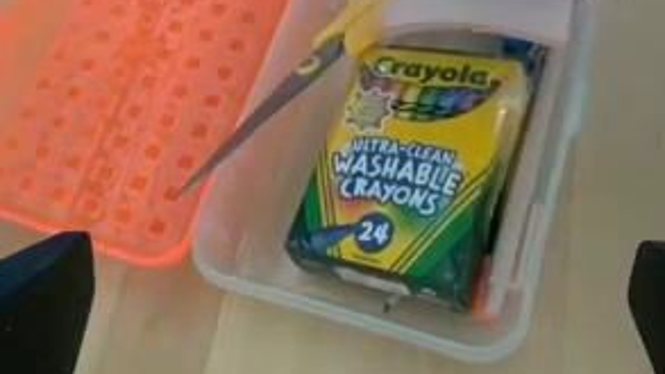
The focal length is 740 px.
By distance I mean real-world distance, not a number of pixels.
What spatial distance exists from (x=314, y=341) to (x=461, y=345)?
62mm

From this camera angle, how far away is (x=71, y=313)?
3.89 inches

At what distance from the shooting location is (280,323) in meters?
0.313

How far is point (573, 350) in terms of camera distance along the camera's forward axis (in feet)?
0.961

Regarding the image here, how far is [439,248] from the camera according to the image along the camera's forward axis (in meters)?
0.273

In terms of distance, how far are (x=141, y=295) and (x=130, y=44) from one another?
0.433 feet

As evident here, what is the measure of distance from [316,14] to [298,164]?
0.071m

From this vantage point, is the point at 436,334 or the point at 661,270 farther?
the point at 436,334

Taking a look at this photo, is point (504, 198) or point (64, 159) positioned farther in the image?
point (64, 159)

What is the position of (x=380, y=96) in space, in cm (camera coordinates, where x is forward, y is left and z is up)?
(30.8, -1.9, 3.8)

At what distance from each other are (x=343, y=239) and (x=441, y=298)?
4.3 cm

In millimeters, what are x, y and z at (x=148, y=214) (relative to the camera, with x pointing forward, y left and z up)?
(338, 85, -12)

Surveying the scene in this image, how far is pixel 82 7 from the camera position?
383 millimetres

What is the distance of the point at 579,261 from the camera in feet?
1.004

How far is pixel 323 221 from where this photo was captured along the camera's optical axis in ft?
0.963

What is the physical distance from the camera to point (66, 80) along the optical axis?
14.46 inches

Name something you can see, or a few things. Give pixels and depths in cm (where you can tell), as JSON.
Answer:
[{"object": "clear plastic case", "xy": [529, 243]}, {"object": "orange perforated lid", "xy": [135, 39], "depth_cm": 37.3}, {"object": "green-yellow crayon box", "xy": [409, 164], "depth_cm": 28.9}]

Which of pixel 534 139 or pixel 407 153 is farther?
pixel 534 139
